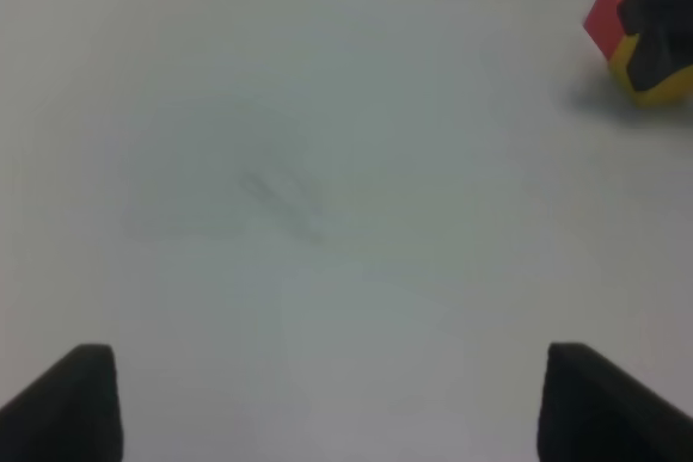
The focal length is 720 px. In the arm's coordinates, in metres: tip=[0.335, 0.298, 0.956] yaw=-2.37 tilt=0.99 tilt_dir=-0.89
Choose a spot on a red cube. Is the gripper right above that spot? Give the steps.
Red cube: at (612, 11)
Spot straight below the gripper: below the image
Error right in the image ≈ 0.201 m
Error up in the image ≈ 0.288 m
Image right, in the arm's axes = (cos(yaw), sin(yaw)) = (cos(-2.37), sin(-2.37)) = (-0.717, -0.697)
Image up, in the arm's axes = (-sin(yaw), cos(yaw)) = (0.697, -0.717)
Move = error right × image right + error up × image up = 0.201 × (-0.717, -0.697) + 0.288 × (0.697, -0.717) = (0.057, -0.347) m
New position = tip + move = (0.335, 0.298) + (0.057, -0.347) = (0.392, -0.049) m
Distance to move = √(0.057² + (-0.347)²) = 0.352 m
Lined up (within 0.02 m)? 0.352 ≥ 0.02, so no
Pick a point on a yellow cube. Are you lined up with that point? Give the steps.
Yellow cube: at (667, 85)
Spot straight below the gripper: below the image
Error right in the image ≈ 0.227 m
Error up in the image ≈ 0.241 m
Image right, in the arm's axes = (cos(yaw), sin(yaw)) = (cos(-2.37), sin(-2.37)) = (-0.717, -0.697)
Image up, in the arm's axes = (-sin(yaw), cos(yaw)) = (0.697, -0.717)
Move = error right × image right + error up × image up = 0.227 × (-0.717, -0.697) + 0.241 × (0.697, -0.717) = (0.005, -0.331) m
New position = tip + move = (0.335, 0.298) + (0.005, -0.331) = (0.340, -0.033) m
Distance to move = √(0.005² + (-0.331)²) = 0.331 m
Lined up (within 0.02 m)? 0.331 ≥ 0.02, so no
